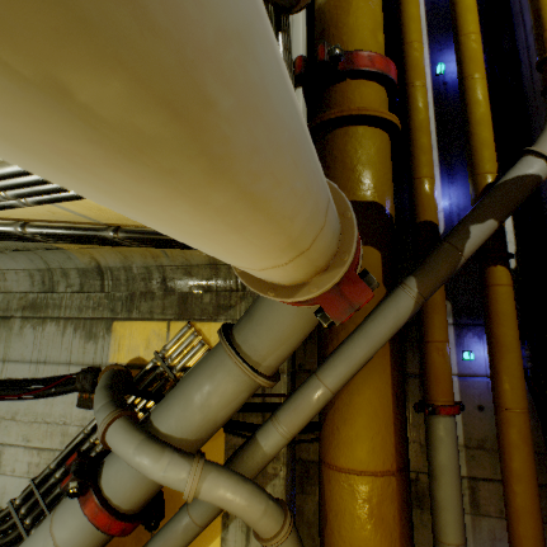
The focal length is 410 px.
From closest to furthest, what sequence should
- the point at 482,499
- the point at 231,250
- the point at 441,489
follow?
1. the point at 231,250
2. the point at 441,489
3. the point at 482,499

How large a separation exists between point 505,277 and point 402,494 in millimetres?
1948

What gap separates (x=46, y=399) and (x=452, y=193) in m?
4.73

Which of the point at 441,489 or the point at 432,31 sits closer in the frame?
the point at 441,489

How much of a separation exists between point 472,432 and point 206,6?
13.8 feet

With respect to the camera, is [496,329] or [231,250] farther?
[496,329]

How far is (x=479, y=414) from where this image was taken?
3.82 meters

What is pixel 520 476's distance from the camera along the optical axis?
3336 millimetres

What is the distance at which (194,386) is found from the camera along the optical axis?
3.27 m

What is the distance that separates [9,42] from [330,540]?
3876 millimetres

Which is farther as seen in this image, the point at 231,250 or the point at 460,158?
the point at 460,158

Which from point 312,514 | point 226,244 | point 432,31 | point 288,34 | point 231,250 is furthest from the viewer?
point 432,31

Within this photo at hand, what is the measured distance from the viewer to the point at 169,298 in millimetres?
4229

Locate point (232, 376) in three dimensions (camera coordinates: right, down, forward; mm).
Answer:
(-313, 762, 3205)

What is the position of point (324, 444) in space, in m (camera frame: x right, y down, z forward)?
(0.42, 1.40, 3.57)

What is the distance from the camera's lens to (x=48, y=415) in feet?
14.4

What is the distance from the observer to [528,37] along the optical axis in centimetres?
381

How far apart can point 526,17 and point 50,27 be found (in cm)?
502

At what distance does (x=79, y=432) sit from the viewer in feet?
14.0

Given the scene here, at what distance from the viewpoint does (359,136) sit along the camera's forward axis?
12.1ft

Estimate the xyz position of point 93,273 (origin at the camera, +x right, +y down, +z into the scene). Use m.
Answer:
(-1.96, -0.02, 4.42)

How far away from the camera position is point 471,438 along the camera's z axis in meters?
3.82

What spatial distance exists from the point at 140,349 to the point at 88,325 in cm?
69
